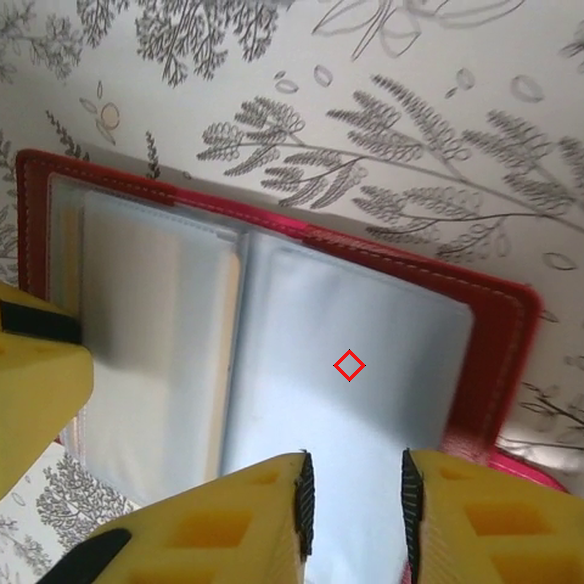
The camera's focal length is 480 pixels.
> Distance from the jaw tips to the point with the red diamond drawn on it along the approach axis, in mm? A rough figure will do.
About 28mm.
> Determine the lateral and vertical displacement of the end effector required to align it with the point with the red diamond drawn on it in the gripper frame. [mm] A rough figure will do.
Left by 2mm and up by 6mm.
